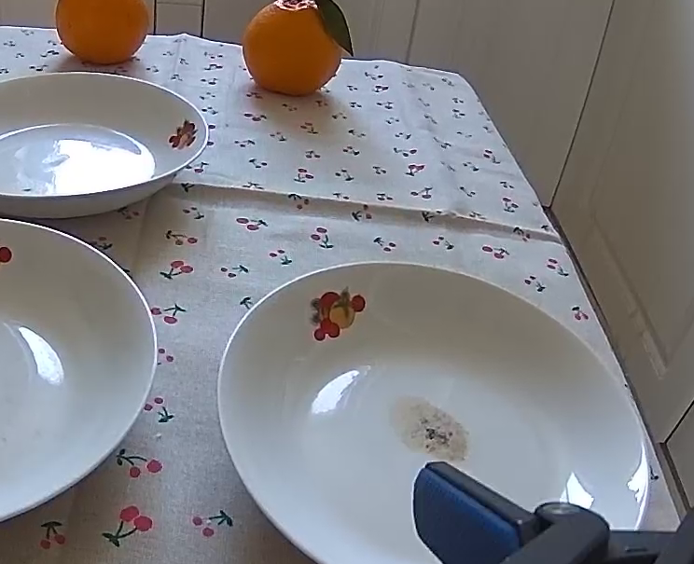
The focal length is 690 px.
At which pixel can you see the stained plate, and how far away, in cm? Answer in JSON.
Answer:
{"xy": [432, 419], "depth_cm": 29.6}

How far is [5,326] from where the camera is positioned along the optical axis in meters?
0.285

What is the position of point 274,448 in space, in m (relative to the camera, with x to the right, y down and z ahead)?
(-0.026, 0.063, 0.257)

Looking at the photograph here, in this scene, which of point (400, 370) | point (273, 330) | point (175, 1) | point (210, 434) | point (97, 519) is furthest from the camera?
point (175, 1)

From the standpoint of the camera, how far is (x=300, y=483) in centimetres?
25.2

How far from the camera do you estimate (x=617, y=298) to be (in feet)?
3.800

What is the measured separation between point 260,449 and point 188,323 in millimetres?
93

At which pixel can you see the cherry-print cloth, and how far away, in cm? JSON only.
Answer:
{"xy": [385, 167], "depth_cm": 49.3}

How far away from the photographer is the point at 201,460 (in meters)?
0.260

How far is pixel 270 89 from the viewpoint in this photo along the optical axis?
56.3 cm

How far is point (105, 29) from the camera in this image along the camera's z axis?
52.7 cm

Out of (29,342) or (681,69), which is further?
(681,69)

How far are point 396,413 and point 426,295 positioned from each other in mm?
65

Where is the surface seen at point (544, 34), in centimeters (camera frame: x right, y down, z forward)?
(38.8, -45.8, 121.8)

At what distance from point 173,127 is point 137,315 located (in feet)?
0.662

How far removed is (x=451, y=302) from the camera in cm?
33.6

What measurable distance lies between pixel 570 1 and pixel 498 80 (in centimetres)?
21.3

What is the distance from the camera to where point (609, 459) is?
27.6 centimetres

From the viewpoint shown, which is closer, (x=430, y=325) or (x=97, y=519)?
(x=97, y=519)
